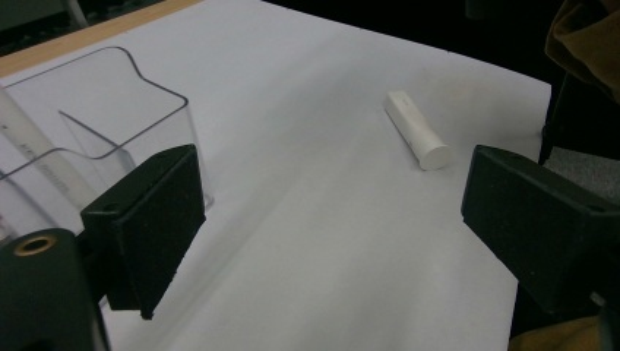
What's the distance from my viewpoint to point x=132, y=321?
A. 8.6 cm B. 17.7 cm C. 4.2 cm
B
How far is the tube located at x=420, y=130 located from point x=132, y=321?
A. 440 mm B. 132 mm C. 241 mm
C
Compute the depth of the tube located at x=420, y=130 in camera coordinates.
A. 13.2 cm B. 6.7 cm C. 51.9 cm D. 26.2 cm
D
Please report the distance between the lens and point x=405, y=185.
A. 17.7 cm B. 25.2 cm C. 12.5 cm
B
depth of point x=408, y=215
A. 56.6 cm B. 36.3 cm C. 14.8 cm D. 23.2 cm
D
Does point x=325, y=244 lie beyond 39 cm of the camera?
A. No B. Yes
A
